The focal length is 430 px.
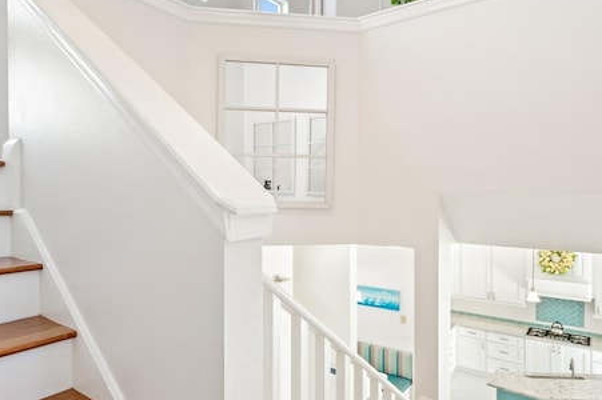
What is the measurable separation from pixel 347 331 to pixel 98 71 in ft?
14.0

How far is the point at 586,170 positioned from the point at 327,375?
5.76ft

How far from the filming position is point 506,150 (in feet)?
7.86

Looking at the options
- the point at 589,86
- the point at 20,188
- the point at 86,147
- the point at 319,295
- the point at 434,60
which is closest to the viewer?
the point at 86,147

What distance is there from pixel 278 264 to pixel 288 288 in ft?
1.26

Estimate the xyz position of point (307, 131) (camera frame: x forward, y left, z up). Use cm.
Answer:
(301, -5, 47)

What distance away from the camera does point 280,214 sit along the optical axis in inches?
118

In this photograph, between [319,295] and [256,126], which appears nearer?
[256,126]

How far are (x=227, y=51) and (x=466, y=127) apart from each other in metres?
1.58

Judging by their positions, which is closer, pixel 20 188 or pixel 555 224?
pixel 20 188

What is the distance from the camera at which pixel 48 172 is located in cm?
148

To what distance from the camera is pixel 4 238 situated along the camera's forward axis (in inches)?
63.8

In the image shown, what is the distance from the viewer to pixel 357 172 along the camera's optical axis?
2.99 metres

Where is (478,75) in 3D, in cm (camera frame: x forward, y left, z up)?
(247, -101, 71)

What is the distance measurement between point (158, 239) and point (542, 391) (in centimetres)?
479

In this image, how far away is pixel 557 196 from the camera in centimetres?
228

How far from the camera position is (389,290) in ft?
20.7

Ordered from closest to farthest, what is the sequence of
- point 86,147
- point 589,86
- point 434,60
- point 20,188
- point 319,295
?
point 86,147 → point 20,188 → point 589,86 → point 434,60 → point 319,295

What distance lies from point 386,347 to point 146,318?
18.8ft

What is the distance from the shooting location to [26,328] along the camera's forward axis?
1.32 meters

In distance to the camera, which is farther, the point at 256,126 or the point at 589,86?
the point at 256,126

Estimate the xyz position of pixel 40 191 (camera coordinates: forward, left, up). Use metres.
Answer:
(1.51, 0.88, 0.03)

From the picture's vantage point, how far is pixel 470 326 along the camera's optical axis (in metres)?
6.67
